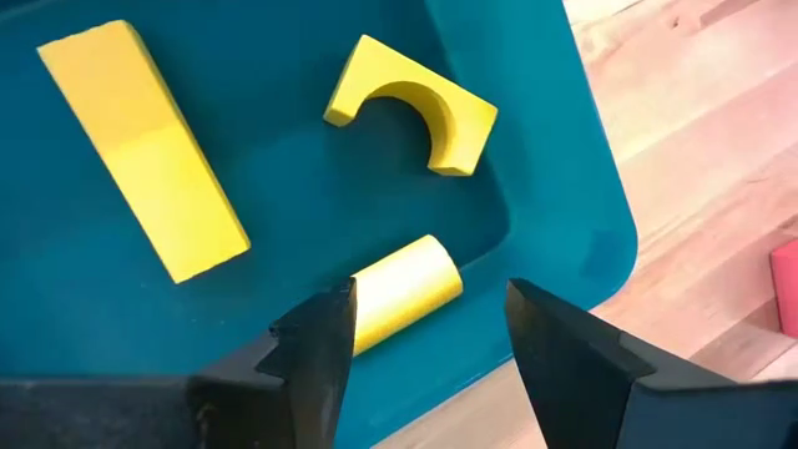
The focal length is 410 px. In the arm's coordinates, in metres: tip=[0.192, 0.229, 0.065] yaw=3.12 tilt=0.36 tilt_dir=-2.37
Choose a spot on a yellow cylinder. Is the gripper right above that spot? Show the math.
Yellow cylinder: at (412, 282)
Going straight down, the gripper lands at: (390, 262)
Gap right in the image ≈ 0.008 m
Gap up in the image ≈ -0.008 m
Image right, in the arm's axes = (cos(yaw), sin(yaw)) = (cos(3.12), sin(3.12)) = (-1.000, 0.022)
Image up, in the arm's axes = (-sin(yaw), cos(yaw)) = (-0.022, -1.000)
Move = gap right · image right + gap up · image up = 0.008 · (-1.000, 0.022) + (-0.008) · (-0.022, -1.000) = (-0.008, 0.008) m
Target = tip + move = (0.192, 0.229) + (-0.008, 0.008) = (0.184, 0.237) m
Distance to move = √((-0.008)² + 0.008²) = 0.011 m
Lined up (within 0.02 m)? 0.011 < 0.02, so yes
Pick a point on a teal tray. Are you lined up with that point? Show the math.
Teal tray: at (337, 193)
Going straight down, the gripper lands at: (390, 262)
Gap right in the image ≈ -0.019 m
Gap up in the image ≈ 0.028 m
Image right, in the arm's axes = (cos(yaw), sin(yaw)) = (cos(3.12), sin(3.12)) = (-1.000, 0.022)
Image up, in the arm's axes = (-sin(yaw), cos(yaw)) = (-0.022, -1.000)
Move = gap right · image right + gap up · image up = -0.019 · (-1.000, 0.022) + 0.028 · (-0.022, -1.000) = (0.018, -0.028) m
Target = tip + move = (0.192, 0.229) + (0.018, -0.028) = (0.210, 0.201) m
Distance to move = √(0.018² + (-0.028)²) = 0.033 m
Lined up (within 0.02 m)? 0.033 ≥ 0.02, so no
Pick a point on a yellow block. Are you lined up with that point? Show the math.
Yellow block: at (97, 61)
Going straight down, the gripper lands at: (390, 262)
Gap right in the image ≈ -0.101 m
Gap up in the image ≈ 0.072 m
Image right, in the arm's axes = (cos(yaw), sin(yaw)) = (cos(3.12), sin(3.12)) = (-1.000, 0.022)
Image up, in the arm's axes = (-sin(yaw), cos(yaw)) = (-0.022, -1.000)
Move = gap right · image right + gap up · image up = -0.101 · (-1.000, 0.022) + 0.072 · (-0.022, -1.000) = (0.099, -0.074) m
Target = tip + move = (0.192, 0.229) + (0.099, -0.074) = (0.291, 0.155) m
Distance to move = √(0.099² + (-0.074)²) = 0.124 m
Lined up (within 0.02 m)? 0.124 ≥ 0.02, so no
